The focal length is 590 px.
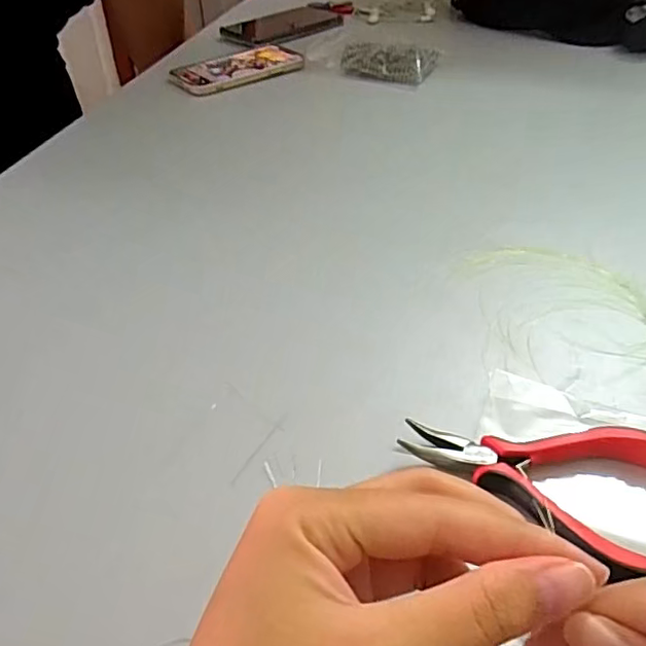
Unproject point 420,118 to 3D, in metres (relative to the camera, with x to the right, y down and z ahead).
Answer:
(0.102, -0.215, 0.620)

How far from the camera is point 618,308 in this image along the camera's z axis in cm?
35.9

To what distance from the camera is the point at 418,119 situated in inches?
24.41

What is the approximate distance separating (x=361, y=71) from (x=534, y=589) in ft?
2.021

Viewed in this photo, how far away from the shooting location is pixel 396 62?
0.644m

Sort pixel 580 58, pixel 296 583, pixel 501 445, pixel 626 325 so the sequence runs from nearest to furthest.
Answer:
pixel 296 583 → pixel 501 445 → pixel 626 325 → pixel 580 58

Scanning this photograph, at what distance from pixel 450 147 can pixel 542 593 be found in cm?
54.7

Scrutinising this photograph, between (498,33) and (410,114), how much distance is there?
0.913 feet

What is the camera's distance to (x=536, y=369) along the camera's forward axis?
1.046ft

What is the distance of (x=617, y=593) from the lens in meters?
0.148

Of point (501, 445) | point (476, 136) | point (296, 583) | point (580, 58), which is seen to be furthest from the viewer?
point (580, 58)

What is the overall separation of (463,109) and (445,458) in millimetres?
463

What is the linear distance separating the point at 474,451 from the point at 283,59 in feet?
1.814

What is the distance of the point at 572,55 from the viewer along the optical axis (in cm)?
71.1

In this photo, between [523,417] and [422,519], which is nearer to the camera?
[422,519]

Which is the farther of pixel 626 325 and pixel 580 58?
pixel 580 58

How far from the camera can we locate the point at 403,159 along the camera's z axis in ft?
2.052

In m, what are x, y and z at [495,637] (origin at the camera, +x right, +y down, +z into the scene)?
(0.039, 0.072, 0.134)

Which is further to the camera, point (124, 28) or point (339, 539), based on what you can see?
point (124, 28)

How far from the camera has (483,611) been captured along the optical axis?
0.445ft

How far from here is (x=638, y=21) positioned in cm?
73.8

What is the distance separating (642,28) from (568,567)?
2.661 feet

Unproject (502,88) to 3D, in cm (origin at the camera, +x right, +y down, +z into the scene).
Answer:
(19.1, -24.9, 62.9)
